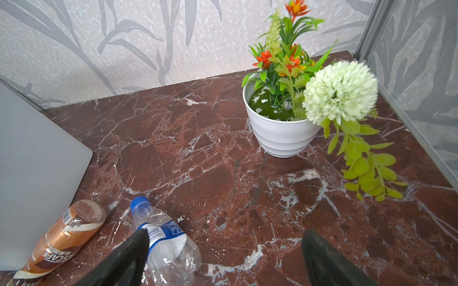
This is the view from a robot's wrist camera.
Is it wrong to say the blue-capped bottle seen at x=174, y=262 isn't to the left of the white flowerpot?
yes
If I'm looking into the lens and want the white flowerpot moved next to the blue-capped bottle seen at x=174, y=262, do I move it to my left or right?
right
